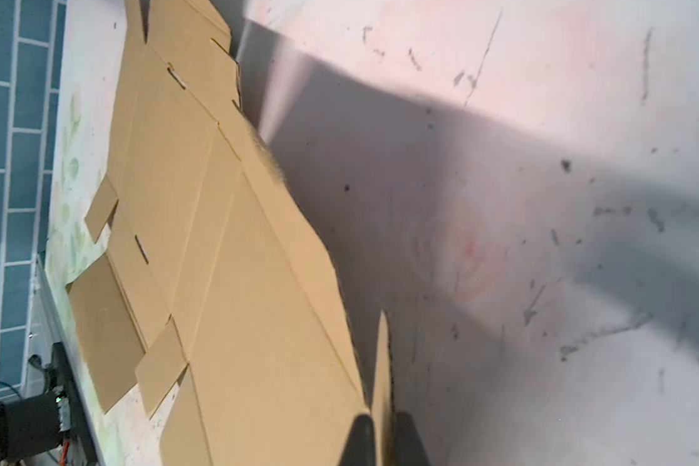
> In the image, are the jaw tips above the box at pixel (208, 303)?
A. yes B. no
B
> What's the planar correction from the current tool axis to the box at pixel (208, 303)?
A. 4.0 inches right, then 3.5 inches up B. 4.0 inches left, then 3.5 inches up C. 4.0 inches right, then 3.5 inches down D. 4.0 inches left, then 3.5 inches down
D
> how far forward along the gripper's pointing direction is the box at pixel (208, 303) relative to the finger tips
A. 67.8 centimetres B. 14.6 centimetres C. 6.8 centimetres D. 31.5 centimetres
B
